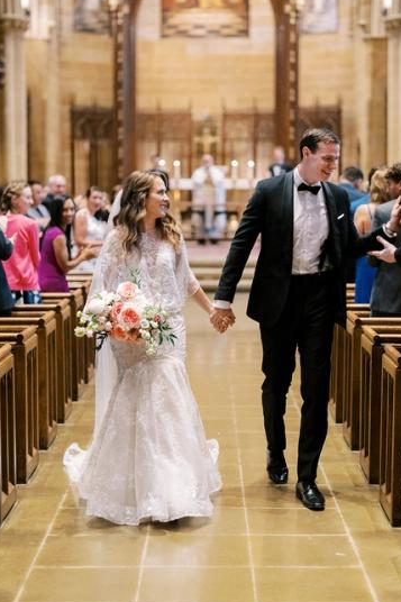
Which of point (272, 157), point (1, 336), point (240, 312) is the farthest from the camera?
point (272, 157)

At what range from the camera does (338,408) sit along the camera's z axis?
303 inches

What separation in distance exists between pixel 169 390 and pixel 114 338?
0.36m

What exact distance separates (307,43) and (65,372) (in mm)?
16559

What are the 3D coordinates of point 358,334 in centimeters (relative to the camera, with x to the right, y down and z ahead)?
(93, 19, 650)

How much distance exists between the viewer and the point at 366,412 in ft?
20.1

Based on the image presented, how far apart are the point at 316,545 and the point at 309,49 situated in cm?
1925

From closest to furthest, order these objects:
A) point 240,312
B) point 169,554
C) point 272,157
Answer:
point 169,554 < point 240,312 < point 272,157

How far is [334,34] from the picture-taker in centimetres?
2280

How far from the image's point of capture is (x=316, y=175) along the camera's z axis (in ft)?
17.9

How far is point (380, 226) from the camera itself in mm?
6402

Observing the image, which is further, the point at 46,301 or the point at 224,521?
the point at 46,301

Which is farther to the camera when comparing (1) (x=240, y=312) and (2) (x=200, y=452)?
(1) (x=240, y=312)

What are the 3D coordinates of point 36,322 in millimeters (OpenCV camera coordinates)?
(-953, 127, 6450)

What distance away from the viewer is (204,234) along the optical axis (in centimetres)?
1985

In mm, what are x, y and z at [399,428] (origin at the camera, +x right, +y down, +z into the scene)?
(918, 588, 5137)

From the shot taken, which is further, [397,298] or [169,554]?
[397,298]

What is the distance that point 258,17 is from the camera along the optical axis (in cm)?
2402

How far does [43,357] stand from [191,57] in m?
18.4

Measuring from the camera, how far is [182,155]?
22.8m

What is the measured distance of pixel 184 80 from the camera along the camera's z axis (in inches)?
946

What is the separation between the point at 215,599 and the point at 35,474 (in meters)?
2.14

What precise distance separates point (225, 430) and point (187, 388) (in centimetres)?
188
